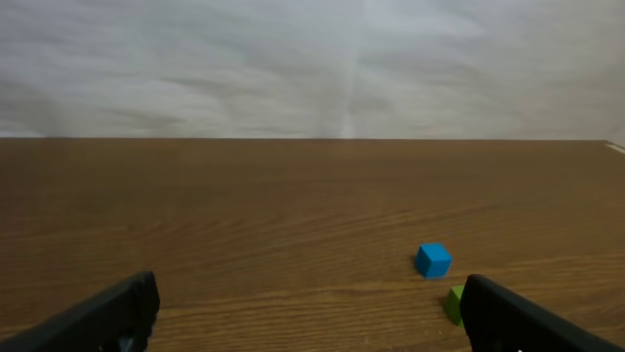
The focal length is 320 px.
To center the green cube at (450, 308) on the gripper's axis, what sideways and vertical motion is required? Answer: Right 0.134m / down 0.181m
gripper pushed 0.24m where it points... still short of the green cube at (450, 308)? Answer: No
